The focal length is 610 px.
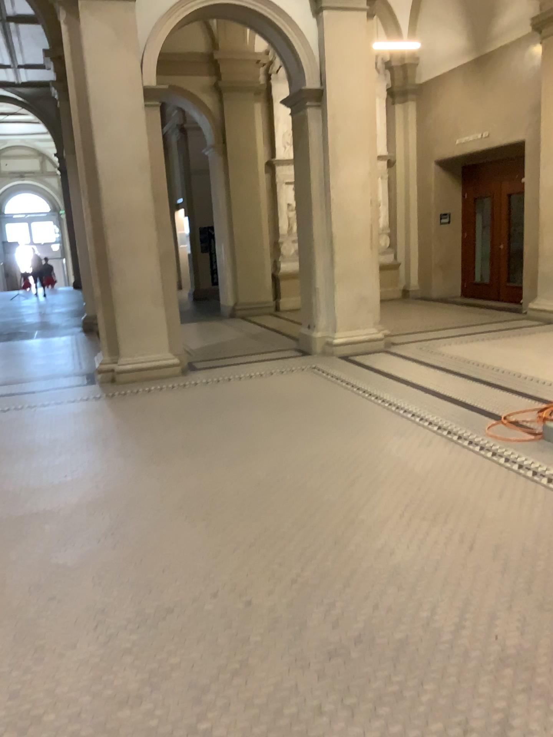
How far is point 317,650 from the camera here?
89.5 inches

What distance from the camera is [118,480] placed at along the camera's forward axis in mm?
3992

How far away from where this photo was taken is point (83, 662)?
227 centimetres

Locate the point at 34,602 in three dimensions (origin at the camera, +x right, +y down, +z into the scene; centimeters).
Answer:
(-105, 105, 268)

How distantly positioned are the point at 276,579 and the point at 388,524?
0.76 m

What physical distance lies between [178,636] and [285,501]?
128cm

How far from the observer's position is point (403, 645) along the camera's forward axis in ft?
7.46

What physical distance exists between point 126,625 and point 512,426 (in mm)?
3196

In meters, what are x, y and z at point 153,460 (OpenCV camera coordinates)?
(-0.86, 0.71, 4.33)

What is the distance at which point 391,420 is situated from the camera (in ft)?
16.1

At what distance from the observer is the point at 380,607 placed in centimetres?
251

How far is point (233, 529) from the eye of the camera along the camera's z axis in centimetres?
326

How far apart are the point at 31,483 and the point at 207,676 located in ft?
7.58

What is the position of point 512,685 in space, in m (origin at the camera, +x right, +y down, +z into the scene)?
(0.80, 1.09, 2.06)

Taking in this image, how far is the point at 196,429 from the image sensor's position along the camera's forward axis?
16.4 ft

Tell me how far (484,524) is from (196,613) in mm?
1545

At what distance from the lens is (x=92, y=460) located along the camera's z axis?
4375mm
